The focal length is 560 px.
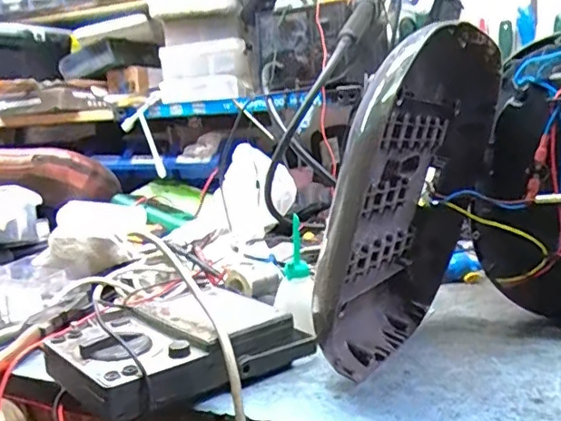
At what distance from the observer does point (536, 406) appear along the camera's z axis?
38.8 centimetres

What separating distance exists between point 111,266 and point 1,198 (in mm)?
229

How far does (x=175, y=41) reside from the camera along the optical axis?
38.81 inches

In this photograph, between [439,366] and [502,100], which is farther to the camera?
[502,100]

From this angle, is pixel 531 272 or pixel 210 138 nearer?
pixel 531 272

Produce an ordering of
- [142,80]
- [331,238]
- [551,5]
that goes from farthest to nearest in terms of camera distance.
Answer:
[142,80] > [551,5] > [331,238]

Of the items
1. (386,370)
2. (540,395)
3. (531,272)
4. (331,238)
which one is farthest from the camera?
(531,272)

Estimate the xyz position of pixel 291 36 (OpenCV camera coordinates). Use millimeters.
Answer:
(18, -283, 915)

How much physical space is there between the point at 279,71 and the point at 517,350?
0.594 m

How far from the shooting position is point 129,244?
70.5 centimetres

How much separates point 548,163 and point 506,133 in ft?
0.181

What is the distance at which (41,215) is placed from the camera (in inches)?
43.74

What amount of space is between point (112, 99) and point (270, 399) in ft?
2.826

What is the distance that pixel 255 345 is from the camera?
0.448 meters

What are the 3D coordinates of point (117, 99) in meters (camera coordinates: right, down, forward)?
(-0.331, -0.226, 1.143)

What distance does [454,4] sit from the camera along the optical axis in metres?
1.032

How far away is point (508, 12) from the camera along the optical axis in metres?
1.005

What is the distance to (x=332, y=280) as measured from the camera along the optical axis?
0.380m

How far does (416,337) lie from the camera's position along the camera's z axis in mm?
531

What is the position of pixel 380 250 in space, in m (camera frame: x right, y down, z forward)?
(0.086, 0.035, 0.481)

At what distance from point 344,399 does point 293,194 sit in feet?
1.884

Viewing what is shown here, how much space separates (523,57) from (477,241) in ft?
0.621

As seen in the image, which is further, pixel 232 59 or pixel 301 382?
pixel 232 59
